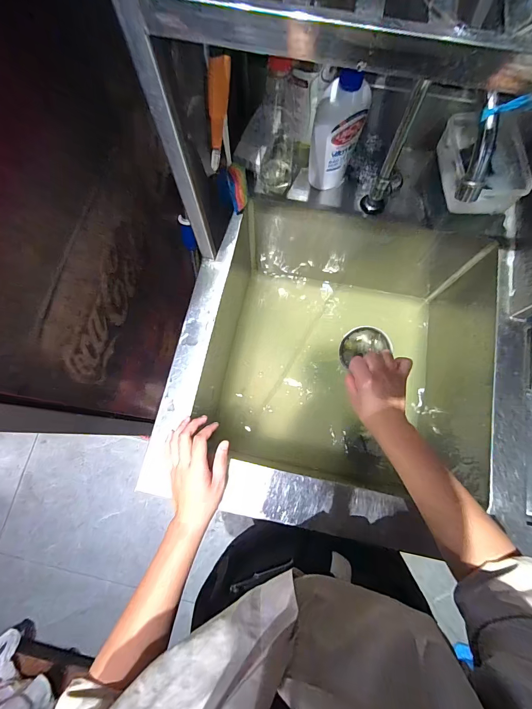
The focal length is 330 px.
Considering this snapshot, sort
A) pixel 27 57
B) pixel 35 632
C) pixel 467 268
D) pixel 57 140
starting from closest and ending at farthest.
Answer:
pixel 27 57 < pixel 57 140 < pixel 467 268 < pixel 35 632

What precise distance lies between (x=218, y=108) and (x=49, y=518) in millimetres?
1466

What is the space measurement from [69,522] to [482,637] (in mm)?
1388

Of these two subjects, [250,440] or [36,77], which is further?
[250,440]

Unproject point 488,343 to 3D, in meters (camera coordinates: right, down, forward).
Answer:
(0.368, -0.017, 0.547)

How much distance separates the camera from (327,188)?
604 millimetres

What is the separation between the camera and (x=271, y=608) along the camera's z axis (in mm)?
262

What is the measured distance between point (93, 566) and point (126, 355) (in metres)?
1.039

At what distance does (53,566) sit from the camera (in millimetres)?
1221

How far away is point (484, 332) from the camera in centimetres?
56.4

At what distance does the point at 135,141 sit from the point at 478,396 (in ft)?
2.197

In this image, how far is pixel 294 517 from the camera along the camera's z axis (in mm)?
467

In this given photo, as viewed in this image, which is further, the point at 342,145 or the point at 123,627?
the point at 342,145

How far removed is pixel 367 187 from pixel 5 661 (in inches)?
64.81

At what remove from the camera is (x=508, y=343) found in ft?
1.745

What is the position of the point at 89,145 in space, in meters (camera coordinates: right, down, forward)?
(-0.217, -0.257, 0.407)

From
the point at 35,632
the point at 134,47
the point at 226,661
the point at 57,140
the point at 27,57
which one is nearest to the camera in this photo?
the point at 226,661

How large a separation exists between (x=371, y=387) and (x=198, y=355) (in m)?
0.267

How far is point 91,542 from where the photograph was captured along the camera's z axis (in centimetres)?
122.6

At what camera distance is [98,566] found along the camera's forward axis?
121.0 centimetres

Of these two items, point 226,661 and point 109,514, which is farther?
point 109,514

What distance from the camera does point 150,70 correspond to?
10.83 inches

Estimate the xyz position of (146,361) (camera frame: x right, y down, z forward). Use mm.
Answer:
(-257, 15, 711)
